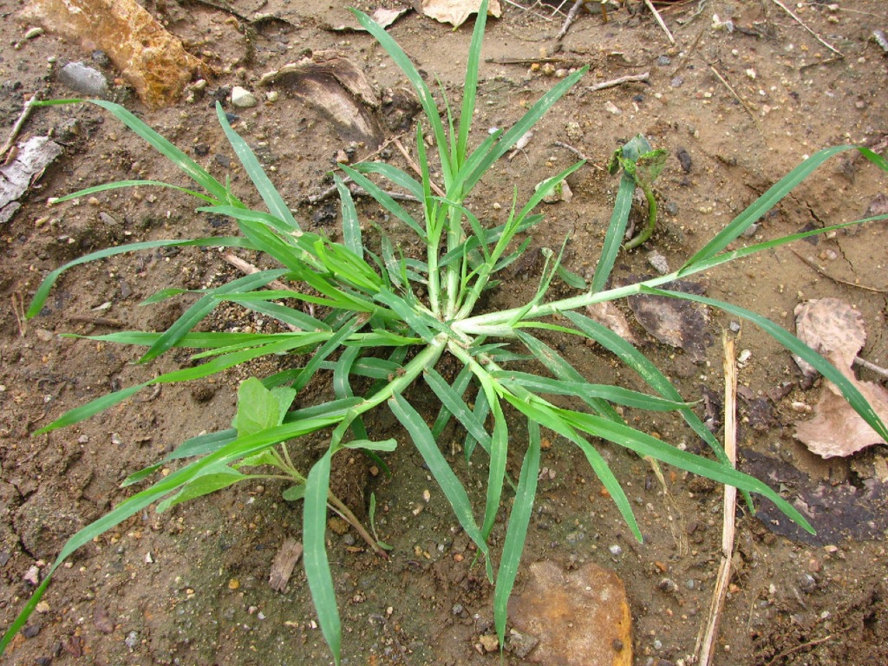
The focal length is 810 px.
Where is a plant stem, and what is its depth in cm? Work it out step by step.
Position in the image: (552, 307)
Edge pixels: (454, 329), (695, 271)
Size in the image = sqrt((695 - 454)^2 + (329 - 271)^2) = 248 px
Actual size: about 6.6 cm
Depth = focal length * actual size / size in the image = 810 * 6.6 / 248 = 21.6 cm
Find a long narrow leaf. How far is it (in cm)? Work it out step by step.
Position in the image: (517, 530)
Edge pixels: (501, 643), (538, 423)
Size in the image = sqrt((538 - 501)^2 + (643 - 423)^2) = 223 px
Actual size: about 5.1 cm
Depth = focal length * actual size / size in the image = 810 * 5.1 / 223 = 18.5 cm
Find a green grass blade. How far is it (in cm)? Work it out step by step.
Position in the image: (680, 459)
Edge pixels: (559, 409), (813, 530)
Size in the image = sqrt((813 - 559)^2 + (530 - 409)^2) = 281 px
Actual size: about 6.5 cm
Depth = focal length * actual size / size in the image = 810 * 6.5 / 281 = 18.7 cm
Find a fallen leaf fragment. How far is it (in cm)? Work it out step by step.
Position in the image: (333, 93)
Edge pixels: (287, 63), (381, 131)
Size in the image = sqrt((381 - 287)^2 + (131 - 63)^2) = 116 px
Actual size: about 3.9 cm
Depth = focal length * actual size / size in the image = 810 * 3.9 / 116 = 27.2 cm
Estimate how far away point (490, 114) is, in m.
0.278
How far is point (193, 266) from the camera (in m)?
0.246
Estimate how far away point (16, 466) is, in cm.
21.5
